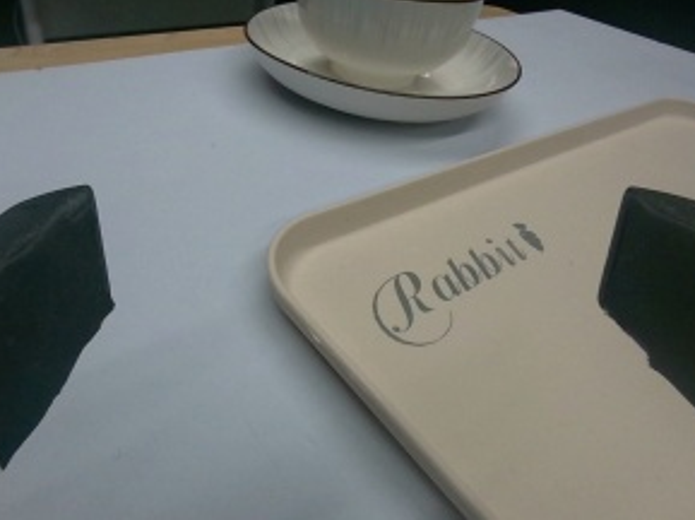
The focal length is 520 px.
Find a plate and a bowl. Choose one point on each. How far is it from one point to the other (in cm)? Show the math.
Plate: pixel (429, 102), depth ≈ 27.8 cm
Bowl: pixel (390, 10), depth ≈ 27.7 cm
Gap across the image ≈ 5.3 cm
Depth gap = 27.8 - 27.7 = 0.1 cm
Total distance = √(gap across the image² + depth gap²) = √(5.3² + 0.1²) = 5.3 cm
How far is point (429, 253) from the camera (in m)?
0.216
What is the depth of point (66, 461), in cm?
12.9
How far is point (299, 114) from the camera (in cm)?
31.4
